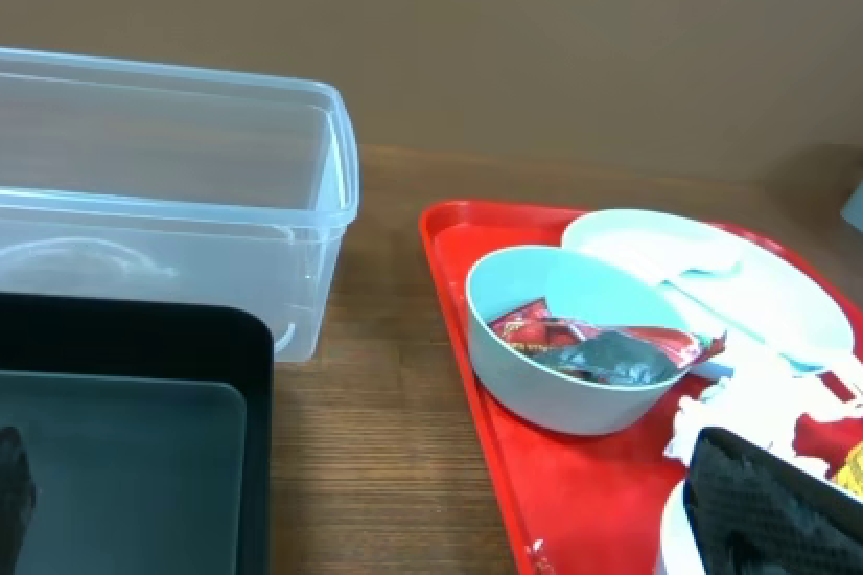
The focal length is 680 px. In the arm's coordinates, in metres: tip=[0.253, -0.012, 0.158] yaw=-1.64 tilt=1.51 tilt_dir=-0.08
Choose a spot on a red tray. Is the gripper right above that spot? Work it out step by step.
Red tray: at (584, 488)
Going straight down, the gripper lands: below the picture
Gap right in the picture ≈ 0.128 m
Gap up in the picture ≈ 0.146 m
Picture right, in the arm's axes = (cos(yaw), sin(yaw)) = (cos(-1.64), sin(-1.64)) = (-0.069, -0.998)
Picture up, in the arm's axes = (-sin(yaw), cos(yaw)) = (0.998, -0.069)
Move = gap right · picture right + gap up · picture up = 0.128 · (-0.069, -0.998) + 0.146 · (0.998, -0.069) = (0.137, -0.138) m
Goal = tip + move = (0.253, -0.012) + (0.137, -0.138) = (0.390, -0.150) m
Distance to move = √(0.137² + (-0.138)²) = 0.194 m
Lined up (within 0.02 m)? 0.194 ≥ 0.02, so no
